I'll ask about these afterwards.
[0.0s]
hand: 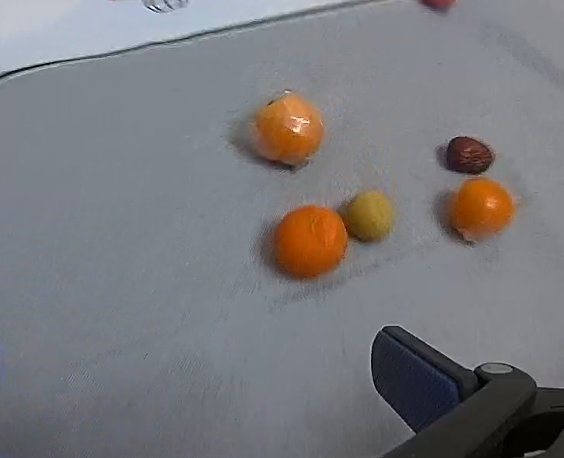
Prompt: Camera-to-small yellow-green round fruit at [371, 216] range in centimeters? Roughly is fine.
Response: 31 cm

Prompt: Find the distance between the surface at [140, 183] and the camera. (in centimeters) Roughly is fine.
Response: 32 cm

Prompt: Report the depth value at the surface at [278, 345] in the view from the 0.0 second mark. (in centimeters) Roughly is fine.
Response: 28 cm

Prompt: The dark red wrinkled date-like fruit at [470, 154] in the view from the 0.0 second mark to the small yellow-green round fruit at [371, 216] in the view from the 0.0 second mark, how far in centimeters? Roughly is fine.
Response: 9 cm

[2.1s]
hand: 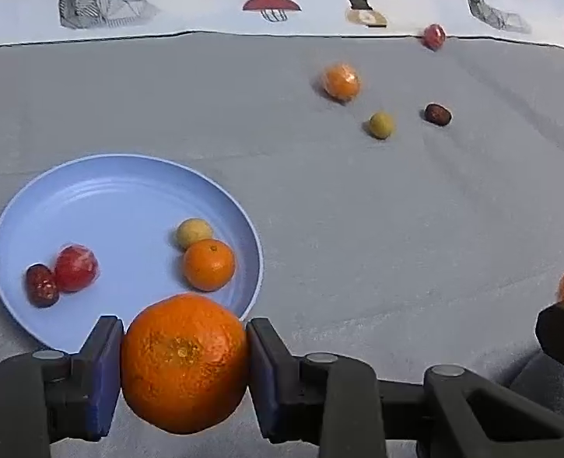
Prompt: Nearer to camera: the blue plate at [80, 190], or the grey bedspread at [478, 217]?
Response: The blue plate

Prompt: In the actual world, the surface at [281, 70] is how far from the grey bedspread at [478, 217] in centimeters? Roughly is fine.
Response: 27 cm

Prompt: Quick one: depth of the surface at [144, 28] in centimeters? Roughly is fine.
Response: 65 cm

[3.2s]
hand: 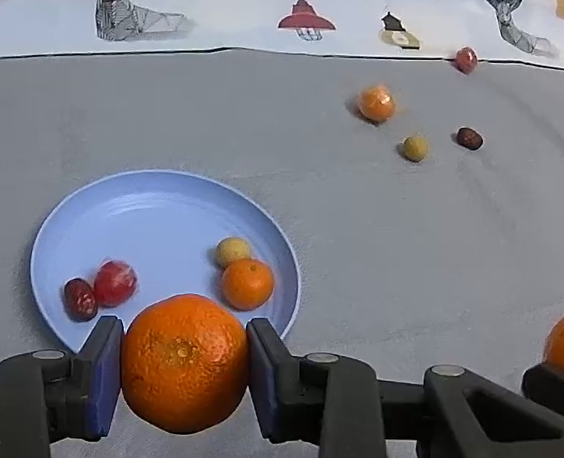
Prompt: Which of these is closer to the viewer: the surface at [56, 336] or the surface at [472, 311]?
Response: The surface at [56, 336]

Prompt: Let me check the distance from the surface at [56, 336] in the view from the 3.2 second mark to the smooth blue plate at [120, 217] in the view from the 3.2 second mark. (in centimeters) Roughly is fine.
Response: 12 cm

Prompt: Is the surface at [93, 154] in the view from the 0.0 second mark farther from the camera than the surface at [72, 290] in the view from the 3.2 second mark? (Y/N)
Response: N

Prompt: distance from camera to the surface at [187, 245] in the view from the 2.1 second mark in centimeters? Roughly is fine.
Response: 44 cm

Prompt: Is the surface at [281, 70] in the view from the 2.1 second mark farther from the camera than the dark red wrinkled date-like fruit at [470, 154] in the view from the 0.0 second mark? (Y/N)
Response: Y

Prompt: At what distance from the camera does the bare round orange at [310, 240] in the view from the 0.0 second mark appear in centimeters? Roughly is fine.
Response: 29 cm

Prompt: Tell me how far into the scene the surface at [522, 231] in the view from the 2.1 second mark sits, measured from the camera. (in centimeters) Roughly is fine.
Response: 55 cm

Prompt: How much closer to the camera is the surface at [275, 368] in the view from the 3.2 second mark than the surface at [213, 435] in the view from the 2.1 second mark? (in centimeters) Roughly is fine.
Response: 25 cm

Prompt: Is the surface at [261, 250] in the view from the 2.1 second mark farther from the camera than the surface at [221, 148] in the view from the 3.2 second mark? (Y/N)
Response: N

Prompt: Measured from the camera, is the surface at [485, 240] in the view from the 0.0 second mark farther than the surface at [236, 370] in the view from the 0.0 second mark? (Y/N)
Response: Y

